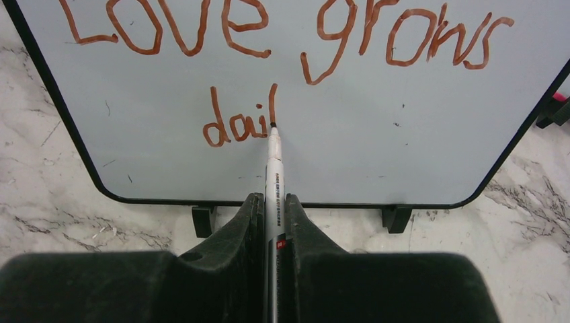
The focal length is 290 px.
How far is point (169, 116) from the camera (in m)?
0.177
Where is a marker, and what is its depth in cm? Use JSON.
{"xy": [275, 242], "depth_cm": 8.6}
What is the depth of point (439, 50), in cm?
15.5
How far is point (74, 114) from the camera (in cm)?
17.4
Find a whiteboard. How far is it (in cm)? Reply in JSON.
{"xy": [400, 127], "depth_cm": 18.6}
